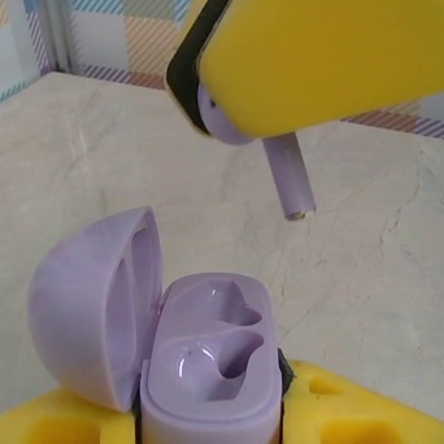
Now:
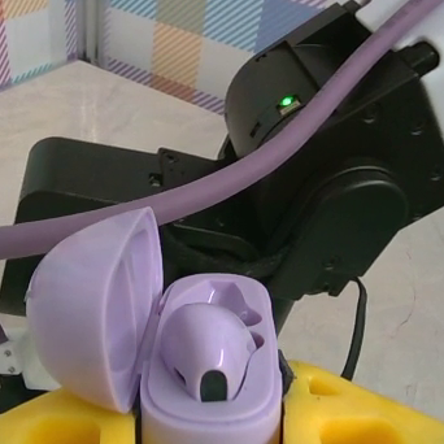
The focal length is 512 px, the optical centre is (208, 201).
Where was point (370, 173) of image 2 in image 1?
moved
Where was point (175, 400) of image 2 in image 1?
moved
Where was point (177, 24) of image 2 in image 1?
[146, 13]
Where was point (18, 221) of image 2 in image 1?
moved
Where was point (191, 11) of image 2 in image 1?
out of view
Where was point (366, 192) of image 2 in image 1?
moved
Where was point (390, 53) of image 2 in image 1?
moved
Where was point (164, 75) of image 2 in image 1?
[143, 71]
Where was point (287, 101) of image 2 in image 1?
moved
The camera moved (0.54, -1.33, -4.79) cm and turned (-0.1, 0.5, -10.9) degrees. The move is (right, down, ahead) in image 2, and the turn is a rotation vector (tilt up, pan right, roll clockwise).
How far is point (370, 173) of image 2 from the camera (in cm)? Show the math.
Same point in image 1: it moved, so can't triangulate
Depth by eye ≈ 15.2 cm
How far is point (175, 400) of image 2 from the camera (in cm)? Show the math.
Same point in image 1: it moved, so can't triangulate
Depth by eye ≈ 6.6 cm
